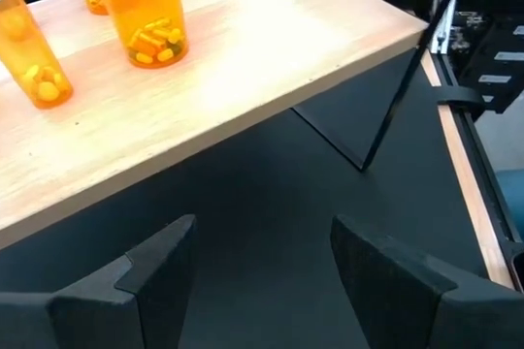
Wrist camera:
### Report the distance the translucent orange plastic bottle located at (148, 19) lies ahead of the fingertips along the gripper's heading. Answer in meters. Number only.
0.090

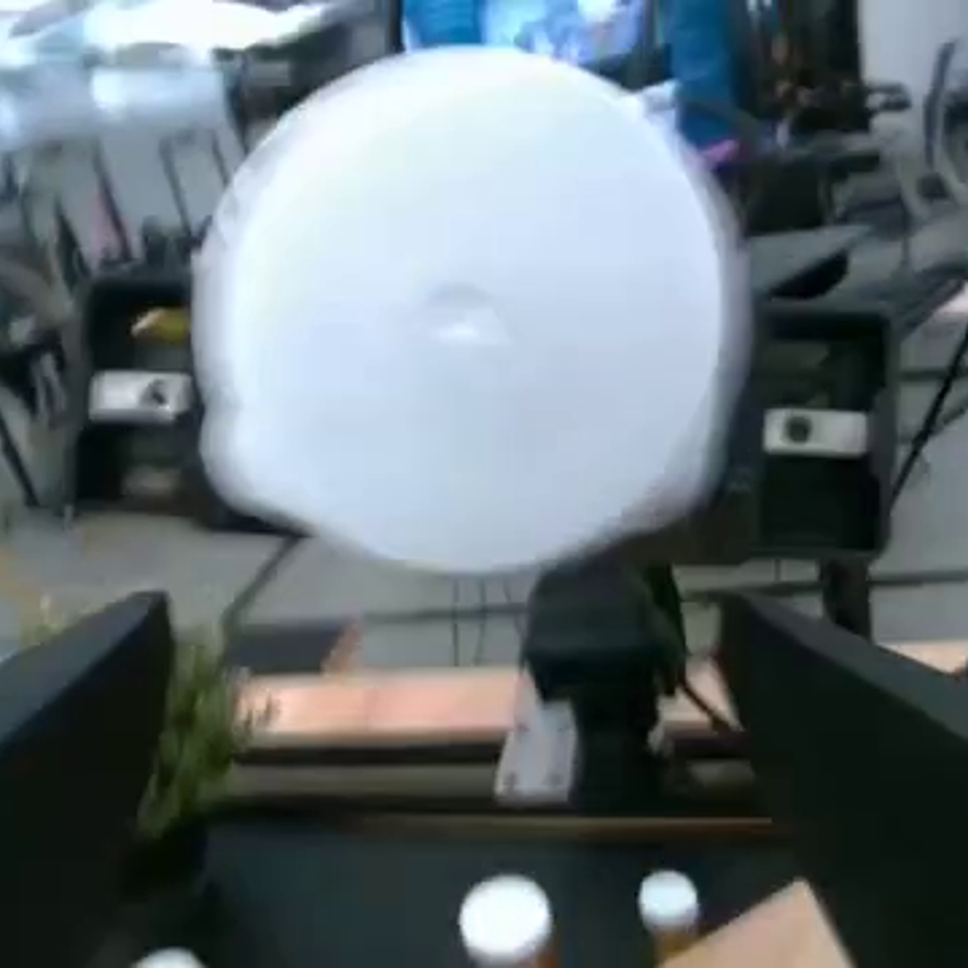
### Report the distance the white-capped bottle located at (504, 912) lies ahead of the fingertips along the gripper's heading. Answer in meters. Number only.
0.244

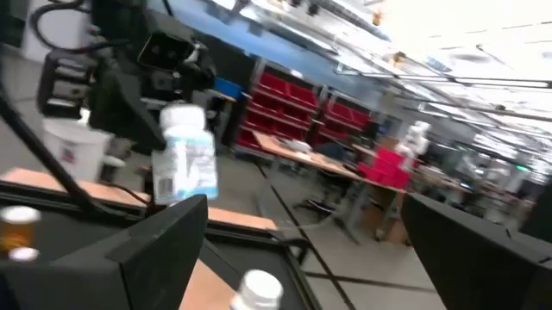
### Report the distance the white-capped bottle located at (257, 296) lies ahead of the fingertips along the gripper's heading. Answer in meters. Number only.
0.107

